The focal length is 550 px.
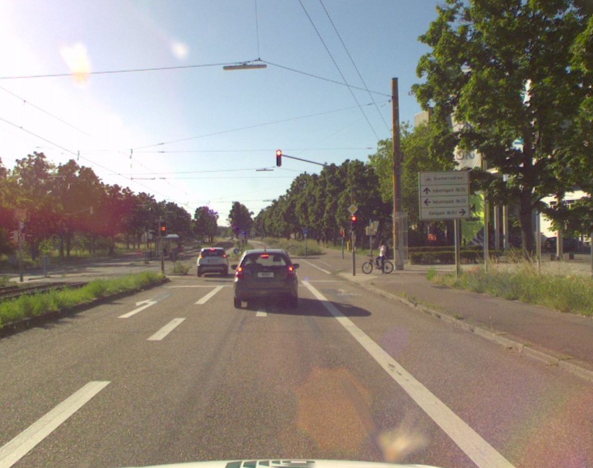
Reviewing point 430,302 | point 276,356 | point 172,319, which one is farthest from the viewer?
point 430,302

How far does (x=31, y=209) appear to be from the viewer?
5722cm

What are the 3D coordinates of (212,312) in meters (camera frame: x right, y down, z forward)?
(-2.03, 1.88, 13.01)

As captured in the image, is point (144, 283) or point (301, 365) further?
point (144, 283)

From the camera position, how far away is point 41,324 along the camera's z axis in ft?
36.0

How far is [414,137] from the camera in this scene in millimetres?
70077

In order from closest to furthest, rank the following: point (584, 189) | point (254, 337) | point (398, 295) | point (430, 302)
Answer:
point (254, 337) → point (430, 302) → point (398, 295) → point (584, 189)

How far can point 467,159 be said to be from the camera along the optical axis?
87.4 ft

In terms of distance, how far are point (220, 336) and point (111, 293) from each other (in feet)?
29.3

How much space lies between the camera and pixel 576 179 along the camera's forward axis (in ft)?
64.1

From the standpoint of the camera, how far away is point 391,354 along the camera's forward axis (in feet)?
25.8

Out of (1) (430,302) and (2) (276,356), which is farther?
(1) (430,302)

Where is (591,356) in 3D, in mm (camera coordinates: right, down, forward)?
(3724, 1556, 7238)

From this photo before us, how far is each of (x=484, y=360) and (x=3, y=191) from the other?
59849mm

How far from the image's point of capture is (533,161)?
21.8 metres

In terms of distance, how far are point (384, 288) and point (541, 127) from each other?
30.0ft

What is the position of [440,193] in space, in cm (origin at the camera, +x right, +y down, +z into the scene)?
(532, -148, 2114)

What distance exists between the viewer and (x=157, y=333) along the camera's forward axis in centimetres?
976

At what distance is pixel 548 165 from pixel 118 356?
17337mm

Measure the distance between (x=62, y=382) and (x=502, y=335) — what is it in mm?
6683

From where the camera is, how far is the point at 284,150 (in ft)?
108

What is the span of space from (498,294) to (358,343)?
8607 mm
